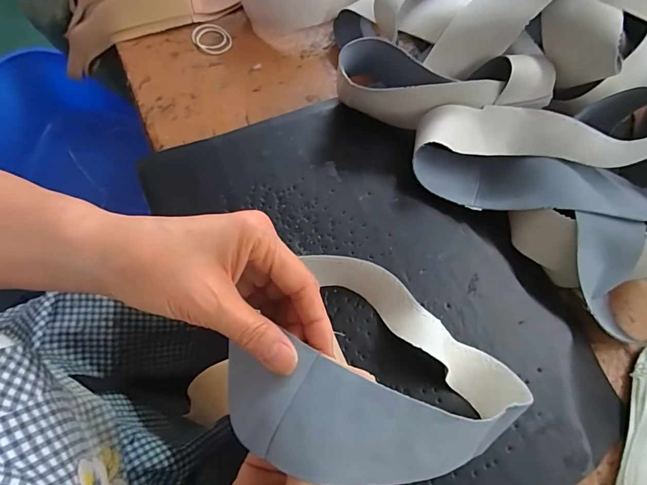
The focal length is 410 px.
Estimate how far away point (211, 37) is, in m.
0.487
